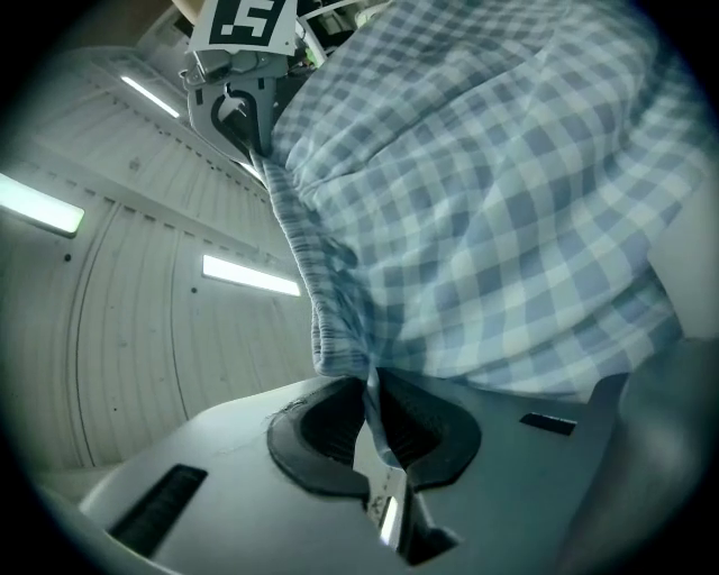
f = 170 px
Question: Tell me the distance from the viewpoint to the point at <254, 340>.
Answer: 1574 millimeters, roughly.

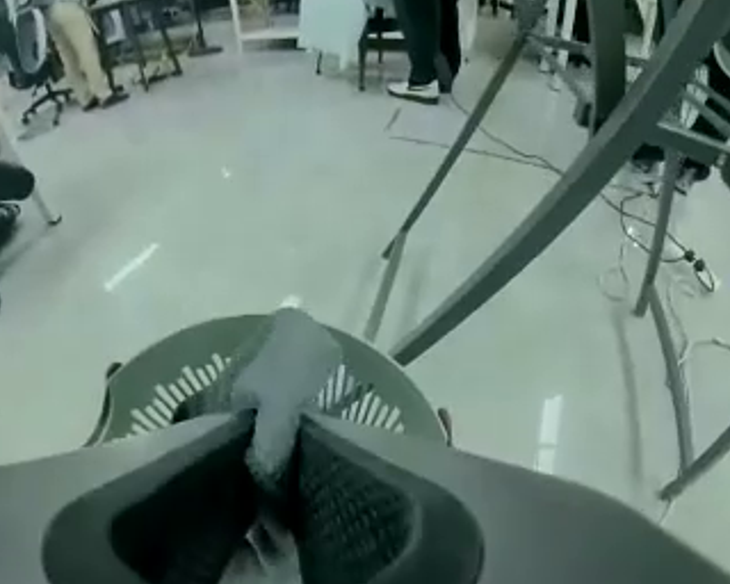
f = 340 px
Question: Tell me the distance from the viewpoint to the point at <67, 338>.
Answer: 642 millimeters, roughly.

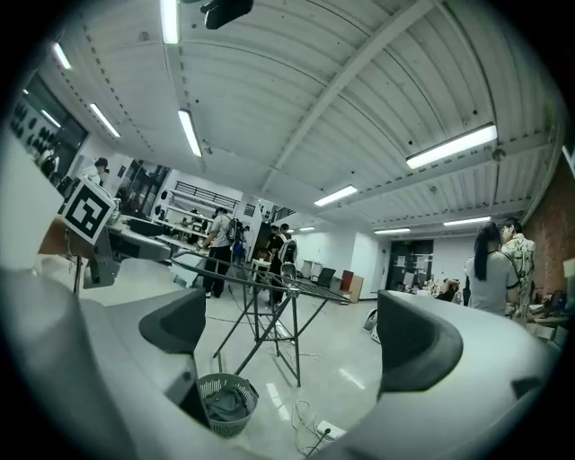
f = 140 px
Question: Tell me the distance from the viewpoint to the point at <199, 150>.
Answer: 2164 millimeters, roughly.

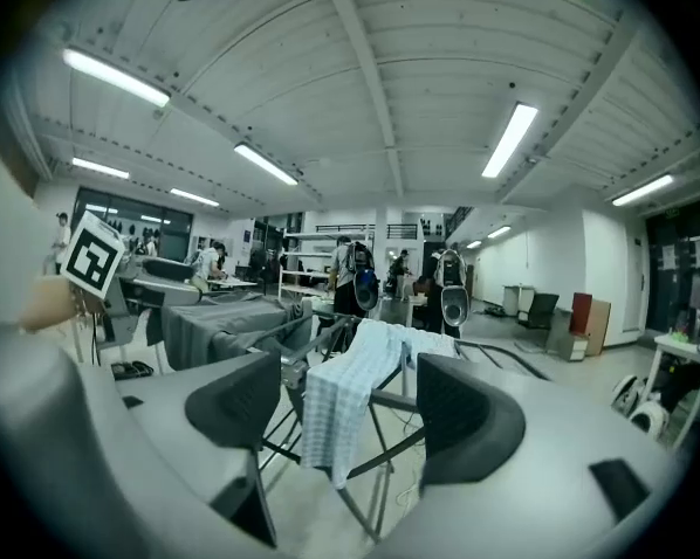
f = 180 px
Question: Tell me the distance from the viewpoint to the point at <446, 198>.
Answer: 3090 millimeters, roughly.

